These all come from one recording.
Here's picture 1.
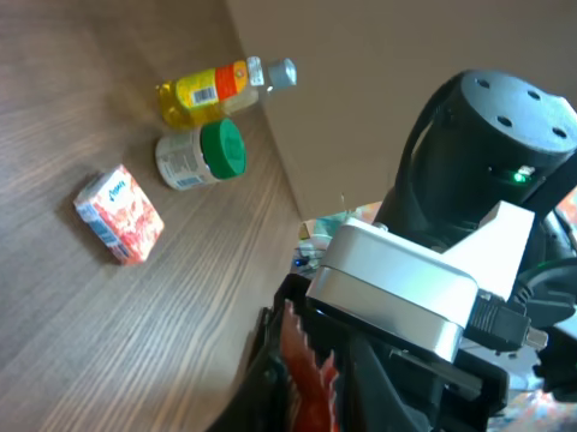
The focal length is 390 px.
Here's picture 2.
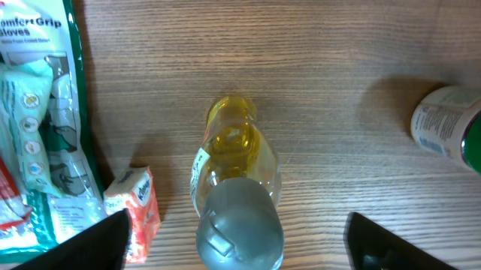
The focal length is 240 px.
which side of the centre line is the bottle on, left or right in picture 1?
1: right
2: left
2
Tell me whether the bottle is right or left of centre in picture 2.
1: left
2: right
2
